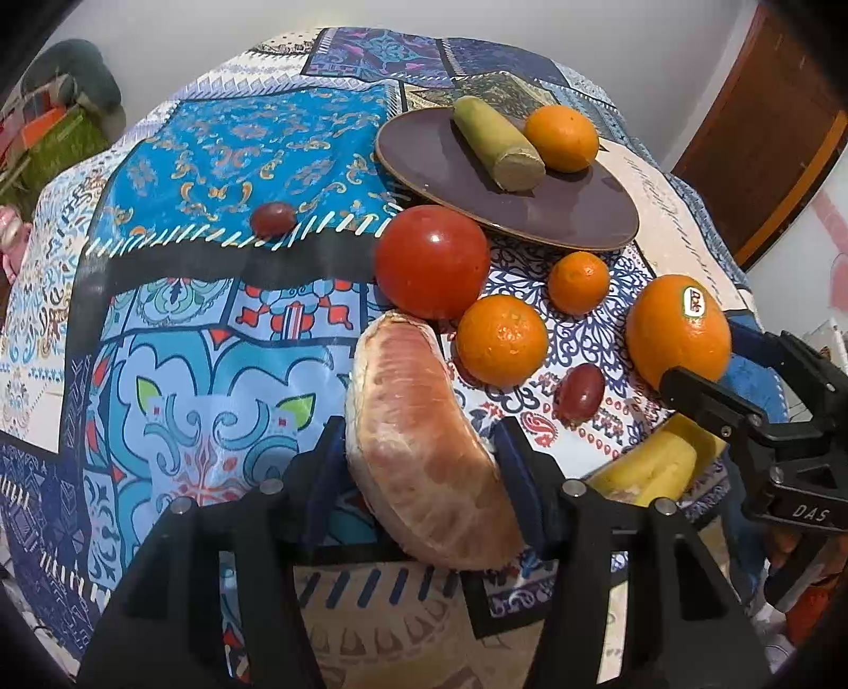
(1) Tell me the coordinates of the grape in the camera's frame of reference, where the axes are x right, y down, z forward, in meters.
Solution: (0.064, 0.020, 0.122)
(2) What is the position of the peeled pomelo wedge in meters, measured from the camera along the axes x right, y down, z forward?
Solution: (0.000, 0.035, 0.096)
